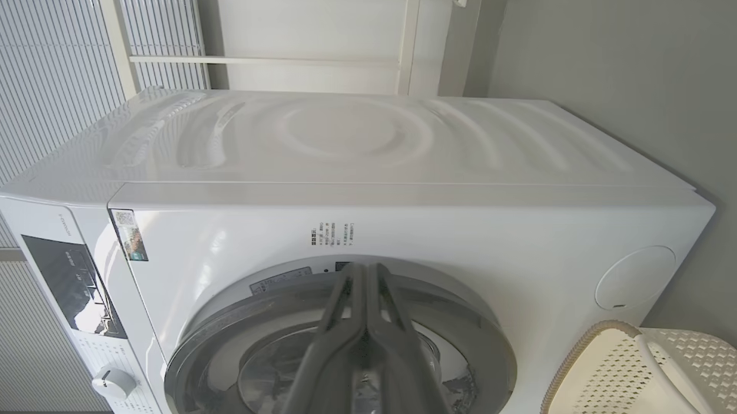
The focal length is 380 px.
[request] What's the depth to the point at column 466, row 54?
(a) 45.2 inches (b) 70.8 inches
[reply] (a) 45.2 inches
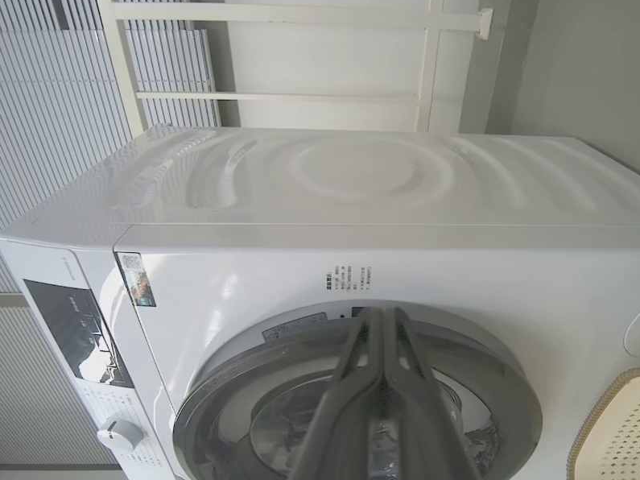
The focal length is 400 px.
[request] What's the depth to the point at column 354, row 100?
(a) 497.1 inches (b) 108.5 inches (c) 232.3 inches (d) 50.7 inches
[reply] (d) 50.7 inches
